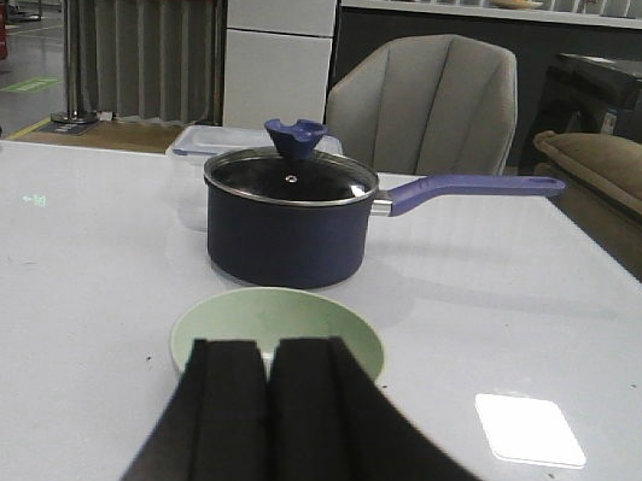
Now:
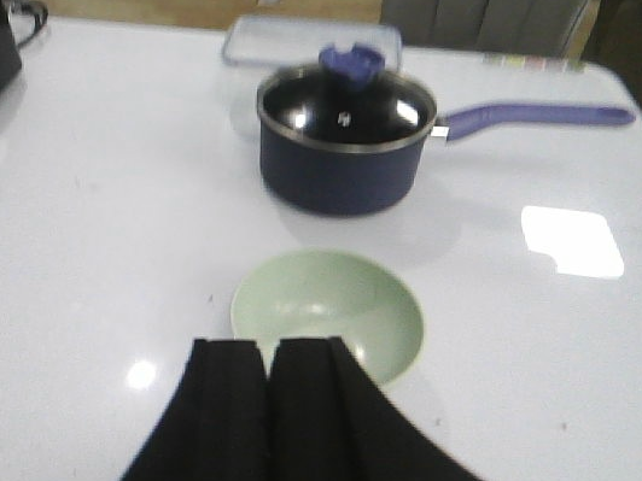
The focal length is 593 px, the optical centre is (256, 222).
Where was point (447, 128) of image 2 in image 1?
[389, 202]
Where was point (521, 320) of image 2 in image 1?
[487, 375]
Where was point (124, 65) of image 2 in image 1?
[73, 173]
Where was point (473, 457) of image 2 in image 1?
out of view
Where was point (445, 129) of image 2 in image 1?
[388, 203]
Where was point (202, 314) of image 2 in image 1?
[140, 372]
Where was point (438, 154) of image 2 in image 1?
[384, 242]
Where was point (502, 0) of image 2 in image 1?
[430, 158]
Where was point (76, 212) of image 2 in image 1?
[6, 284]
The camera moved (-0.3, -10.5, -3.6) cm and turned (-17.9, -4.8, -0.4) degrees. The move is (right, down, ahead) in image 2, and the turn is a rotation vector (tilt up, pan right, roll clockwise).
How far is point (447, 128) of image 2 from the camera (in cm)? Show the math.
Same point in image 1: (389, 202)
Lens distortion: small
Corrected for the turn = (389, 202) rotated by (17.9, 4.8, 0.4) degrees = (454, 6)
Disparity in y = 6 - 128 = -122 px
Pixels from centre = 6 - 222 = -216 px
Depth = (focal length × move down - pixels from centre × move ahead) / disparity = (593 × (-10.5) - (-216) × (-3.6)) / (-122) = (-6226.5 - 777.6) / (-122) = -7004.1 / (-122) = 57.4 cm
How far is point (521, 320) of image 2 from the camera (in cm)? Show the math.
Same point in image 1: (487, 375)
Lens distortion: small
Corrected for the turn = (487, 375) rotated by (17.9, 4.8, 0.4) degrees = (538, 190)
Disparity in y = 190 - 320 = -130 px
Pixels from centre = 190 - 222 = -32 px
Depth = (focal length × move down - pixels from centre × move ahead) / disparity = (593 × (-10.5) - (-32) × (-3.6)) / (-130) = (-6226.5 - 115.2) / (-130) = -6341.7 / (-130) = 48.8 cm
